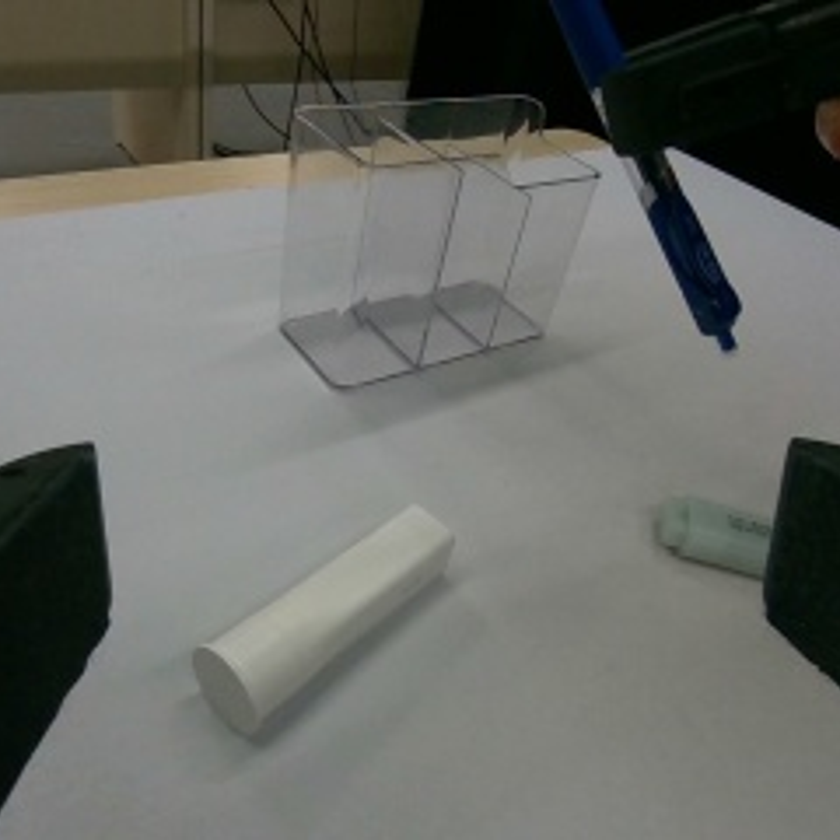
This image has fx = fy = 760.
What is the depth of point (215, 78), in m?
1.73
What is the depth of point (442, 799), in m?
0.20
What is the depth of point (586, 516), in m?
0.29
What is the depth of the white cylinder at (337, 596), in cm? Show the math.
Actual size ≈ 9.0 cm
Edge pixels: (210, 706), (433, 515)
Size in pixels = √((433 - 210)² + (706 - 515)²) = 294 px
Depth = focal length × actual size / size in pixels = 760 × 9.0 / 294 = 23.3 cm
